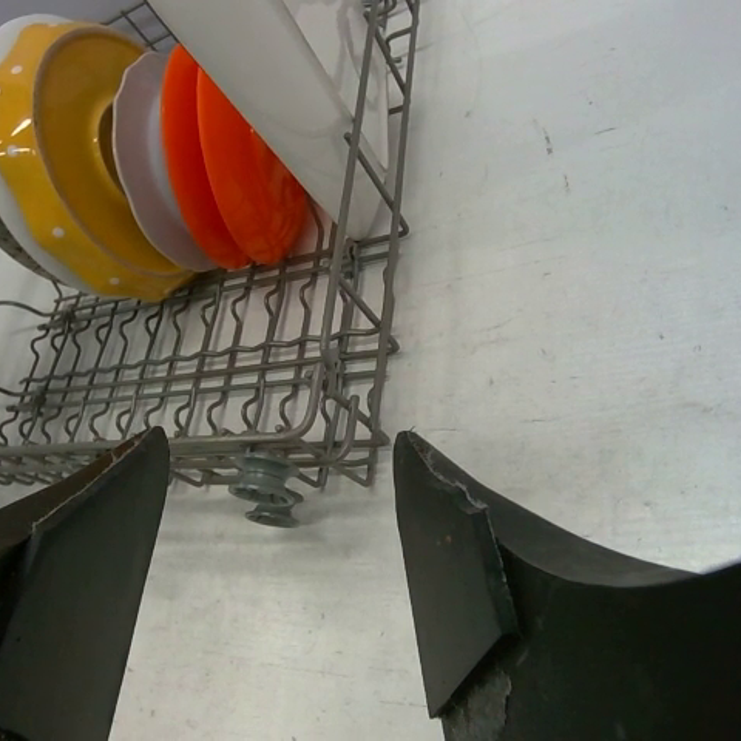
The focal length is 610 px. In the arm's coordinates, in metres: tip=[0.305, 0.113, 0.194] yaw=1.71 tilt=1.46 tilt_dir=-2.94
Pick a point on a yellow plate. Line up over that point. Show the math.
Yellow plate: pixel (51, 99)
Going straight down, the gripper lands at: (492, 588)
Offset right in the image ≈ -0.168 m
Offset up in the image ≈ 0.267 m
Image right, in the arm's axes = (cos(yaw), sin(yaw)) = (cos(1.71), sin(1.71)) = (-0.139, 0.990)
Image up, in the arm's axes = (-sin(yaw), cos(yaw)) = (-0.990, -0.139)
Move = offset right × image right + offset up × image up = -0.168 × (-0.139, 0.990) + 0.267 × (-0.990, -0.139) = (-0.241, -0.203) m
Target = tip + move = (0.305, 0.113) + (-0.241, -0.203) = (0.064, -0.090) m
Length of the move = √((-0.241)² + (-0.203)²) = 0.315 m
Lined up to begin with (within 0.02 m)? 0.315 ≥ 0.02, so no
